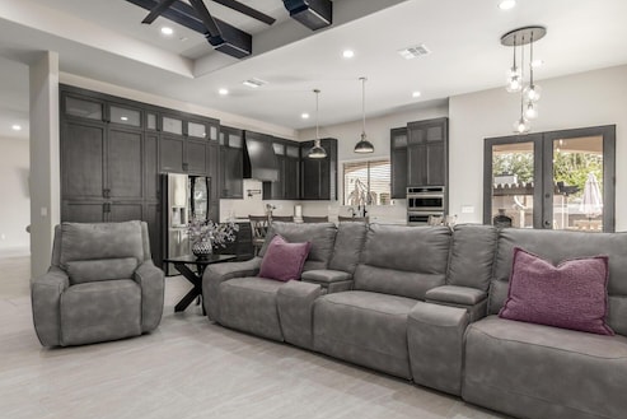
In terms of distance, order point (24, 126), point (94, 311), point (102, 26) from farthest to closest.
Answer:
1. point (24, 126)
2. point (102, 26)
3. point (94, 311)

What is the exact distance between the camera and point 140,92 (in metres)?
6.32

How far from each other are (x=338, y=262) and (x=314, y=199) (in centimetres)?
559

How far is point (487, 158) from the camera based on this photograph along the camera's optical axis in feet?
20.4

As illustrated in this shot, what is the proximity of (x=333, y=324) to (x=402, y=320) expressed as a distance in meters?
0.54

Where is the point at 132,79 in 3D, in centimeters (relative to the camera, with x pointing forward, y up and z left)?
(569, 193, 269)

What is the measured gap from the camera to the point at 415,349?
2416 mm

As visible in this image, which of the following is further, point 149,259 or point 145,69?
point 145,69

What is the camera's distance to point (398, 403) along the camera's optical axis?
230cm

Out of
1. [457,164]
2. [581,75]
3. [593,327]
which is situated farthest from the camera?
[457,164]

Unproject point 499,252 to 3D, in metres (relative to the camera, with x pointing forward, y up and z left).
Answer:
(2.76, -0.30, -1.30)

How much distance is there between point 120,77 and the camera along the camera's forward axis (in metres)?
5.57

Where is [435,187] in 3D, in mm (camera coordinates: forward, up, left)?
(6748, 374, -2102)

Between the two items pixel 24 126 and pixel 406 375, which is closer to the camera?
pixel 406 375

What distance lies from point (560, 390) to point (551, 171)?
4.59m

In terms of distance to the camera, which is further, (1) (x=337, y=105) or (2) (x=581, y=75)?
(1) (x=337, y=105)

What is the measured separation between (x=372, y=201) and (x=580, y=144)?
12.3 ft

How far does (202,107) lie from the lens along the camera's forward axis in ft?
23.9

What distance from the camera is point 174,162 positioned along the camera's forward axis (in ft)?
21.3

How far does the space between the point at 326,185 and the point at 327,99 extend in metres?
2.48

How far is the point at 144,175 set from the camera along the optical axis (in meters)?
6.04

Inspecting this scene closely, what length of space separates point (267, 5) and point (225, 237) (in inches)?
103

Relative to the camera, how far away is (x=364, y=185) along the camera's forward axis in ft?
28.3
